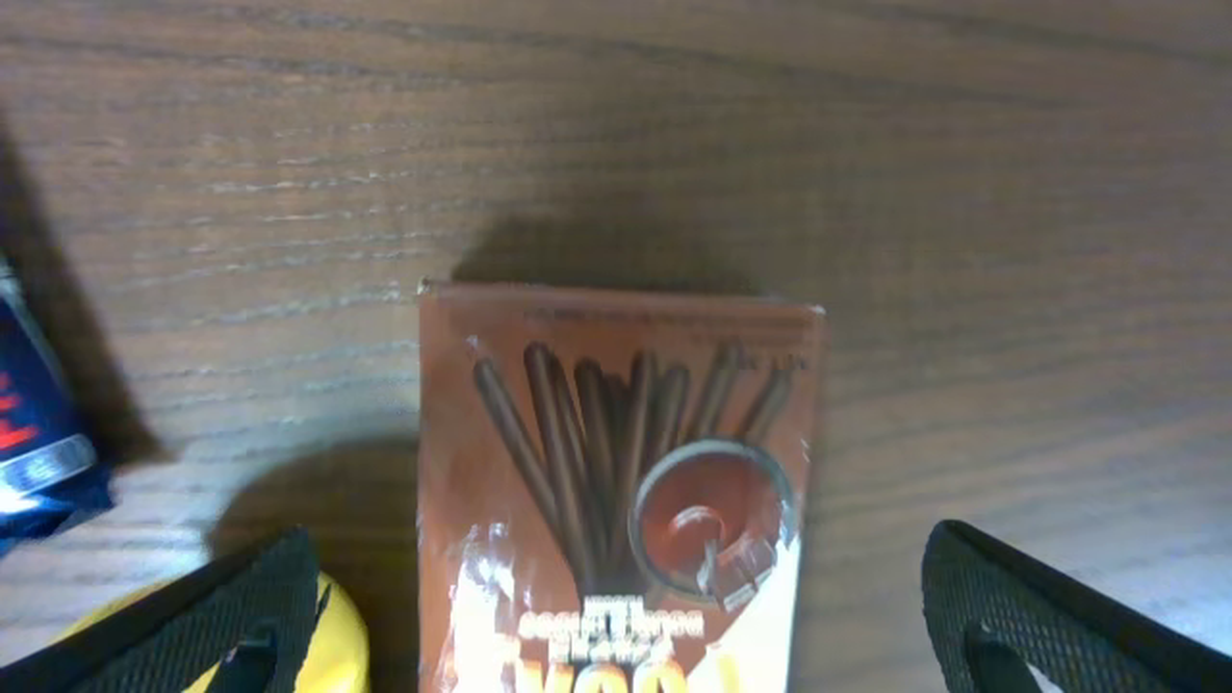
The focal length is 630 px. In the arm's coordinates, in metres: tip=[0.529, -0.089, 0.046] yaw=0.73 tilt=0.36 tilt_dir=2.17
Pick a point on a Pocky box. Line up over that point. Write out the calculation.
Pocky box: pixel (622, 412)
Going straight down, the gripper lands at: (604, 517)
Offset right in the image ≈ 0.004 m
Offset up in the image ≈ 0.021 m
Image right, in the arm's axes = (cos(yaw), sin(yaw)) = (cos(0.73), sin(0.73)) = (0.745, 0.667)
Image up, in the arm's axes = (-sin(yaw), cos(yaw)) = (-0.667, 0.745)
Move = offset right * image right + offset up * image up = 0.004 * (0.745, 0.667) + 0.021 * (-0.667, 0.745) = (-0.011, 0.018) m
New position = tip + move = (0.529, -0.089) + (-0.011, 0.018) = (0.518, -0.071) m
Length of the move = sqrt((-0.011)^2 + 0.018^2) = 0.021 m
Lined up before moving (within 0.02 m)? 0.021 >= 0.02, so no
